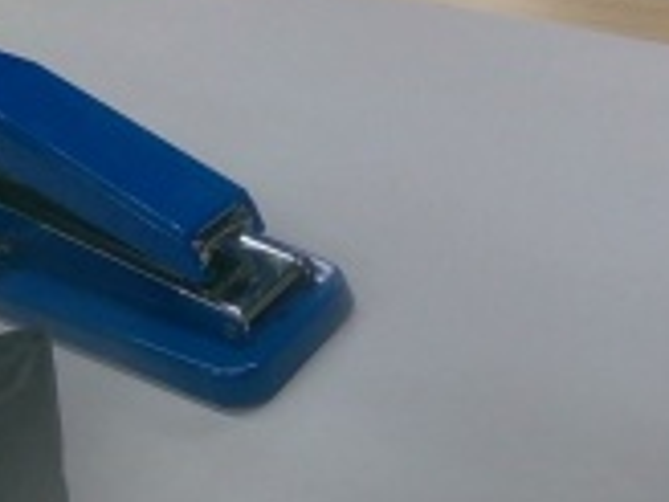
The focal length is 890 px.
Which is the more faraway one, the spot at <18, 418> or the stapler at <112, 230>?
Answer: The stapler at <112, 230>
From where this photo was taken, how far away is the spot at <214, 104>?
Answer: 32.9 cm
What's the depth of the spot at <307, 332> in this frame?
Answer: 21.5 cm
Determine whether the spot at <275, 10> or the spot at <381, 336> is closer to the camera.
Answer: The spot at <381, 336>
